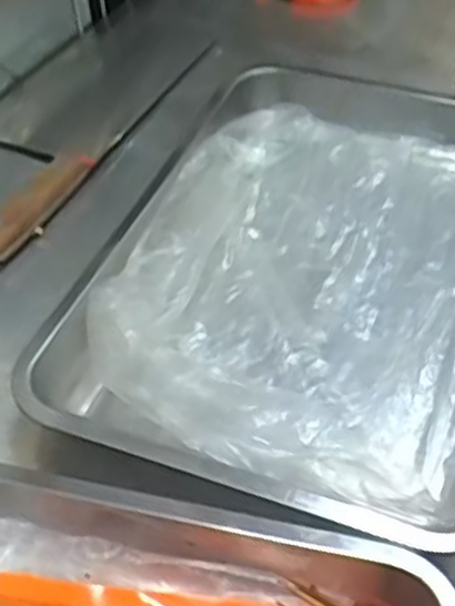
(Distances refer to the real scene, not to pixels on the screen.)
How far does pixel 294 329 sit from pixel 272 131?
0.210 m

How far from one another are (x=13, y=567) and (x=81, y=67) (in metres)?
0.563

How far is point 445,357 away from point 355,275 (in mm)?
108

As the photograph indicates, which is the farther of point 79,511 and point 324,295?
point 324,295

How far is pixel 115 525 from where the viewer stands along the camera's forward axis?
430 millimetres

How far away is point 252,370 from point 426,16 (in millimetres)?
564

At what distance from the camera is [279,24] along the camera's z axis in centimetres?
84.8

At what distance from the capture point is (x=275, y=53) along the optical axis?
0.822 m

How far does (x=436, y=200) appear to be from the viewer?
2.065ft

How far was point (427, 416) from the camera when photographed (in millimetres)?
478

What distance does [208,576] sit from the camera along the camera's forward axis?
40.7 cm

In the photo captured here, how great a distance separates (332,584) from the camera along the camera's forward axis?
0.400 meters

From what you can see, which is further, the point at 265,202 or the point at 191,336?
the point at 265,202

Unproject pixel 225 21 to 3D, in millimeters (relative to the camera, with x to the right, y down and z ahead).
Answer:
(-1, -296, 881)

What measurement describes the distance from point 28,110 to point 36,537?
1.506 ft

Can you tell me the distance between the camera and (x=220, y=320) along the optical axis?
1.809 feet

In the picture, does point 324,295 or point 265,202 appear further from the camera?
point 265,202

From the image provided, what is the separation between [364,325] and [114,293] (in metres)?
0.173

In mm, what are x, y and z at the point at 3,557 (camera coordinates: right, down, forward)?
(-122, 139, 441)

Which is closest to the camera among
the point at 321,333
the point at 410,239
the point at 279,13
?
the point at 321,333

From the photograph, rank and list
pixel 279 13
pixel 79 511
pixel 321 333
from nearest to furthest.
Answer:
pixel 79 511 → pixel 321 333 → pixel 279 13

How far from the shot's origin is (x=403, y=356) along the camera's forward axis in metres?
0.511

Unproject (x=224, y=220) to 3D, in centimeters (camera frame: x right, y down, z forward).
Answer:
(-0.2, -6.2, 61.5)
